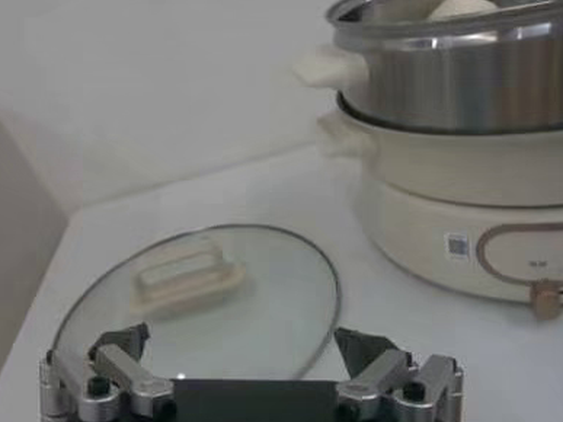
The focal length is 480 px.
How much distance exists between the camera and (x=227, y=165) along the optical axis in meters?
0.727

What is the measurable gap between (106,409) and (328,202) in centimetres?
45.4

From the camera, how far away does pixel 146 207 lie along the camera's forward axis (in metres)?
0.666

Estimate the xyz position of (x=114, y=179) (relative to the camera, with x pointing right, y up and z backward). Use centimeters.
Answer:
(-25.7, 4.8, -70.9)

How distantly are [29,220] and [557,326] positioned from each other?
0.692 meters

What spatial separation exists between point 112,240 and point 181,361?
0.262 meters

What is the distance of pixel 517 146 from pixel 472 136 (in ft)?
0.085

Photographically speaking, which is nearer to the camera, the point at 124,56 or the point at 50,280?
the point at 50,280

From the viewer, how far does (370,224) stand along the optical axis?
0.463m

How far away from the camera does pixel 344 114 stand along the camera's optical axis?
1.331ft

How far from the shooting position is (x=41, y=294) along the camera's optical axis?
52.9 centimetres

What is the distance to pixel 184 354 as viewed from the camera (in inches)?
15.87

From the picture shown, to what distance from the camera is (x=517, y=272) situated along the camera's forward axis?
358 millimetres

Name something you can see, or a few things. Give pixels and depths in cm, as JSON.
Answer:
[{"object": "cover", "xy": [201, 299], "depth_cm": 43.9}, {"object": "steamer", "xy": [514, 137], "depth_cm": 30.3}]

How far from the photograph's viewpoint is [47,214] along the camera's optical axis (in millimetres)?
715

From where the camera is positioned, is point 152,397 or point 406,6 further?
point 406,6

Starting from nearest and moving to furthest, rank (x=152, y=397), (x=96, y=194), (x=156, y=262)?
1. (x=152, y=397)
2. (x=156, y=262)
3. (x=96, y=194)

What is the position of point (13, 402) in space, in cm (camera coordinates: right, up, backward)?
(-23.6, -16.9, -39.3)
